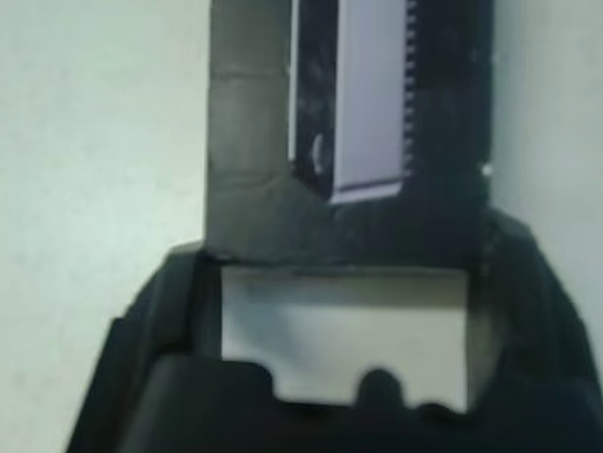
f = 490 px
From the lens, pixel column 328, row 366 is about 10.7 centimeters away.
From the lens, pixel column 121, row 301 is about 11.6 centimeters away.
From the lens, pixel column 161, row 326 is about 7.6 centimeters away.
From the lens, pixel column 20, row 445 is about 11.1 centimeters away.
From the lens, pixel column 243, row 218 is about 9.6 centimeters away.
